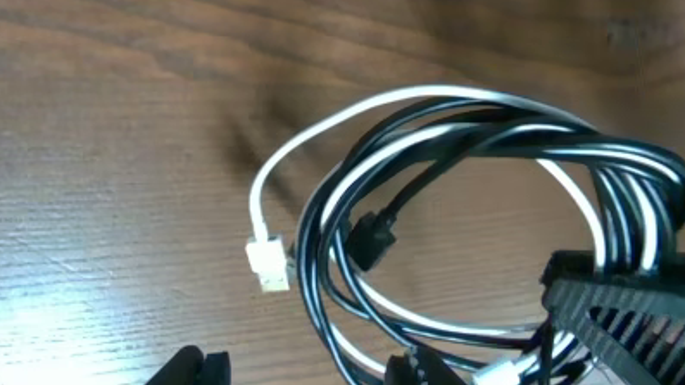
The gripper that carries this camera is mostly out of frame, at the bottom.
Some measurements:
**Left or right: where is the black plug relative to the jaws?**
right

